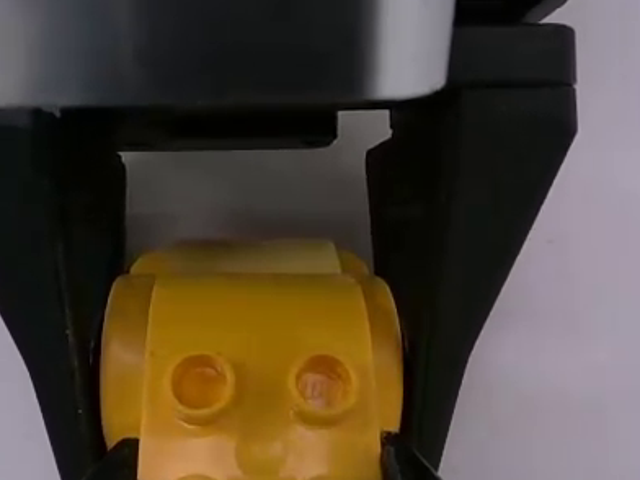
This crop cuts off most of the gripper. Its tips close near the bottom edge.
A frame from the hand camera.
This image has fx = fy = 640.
My hand camera: how far up or down to the small orange-yellow plastic block at (255, 384) from my aim? Tell me briefly. Offset is 1.7 centimetres up.
What's the camera depth reading for the small orange-yellow plastic block at (255, 384)? Tell me briefly. 8.7 centimetres.
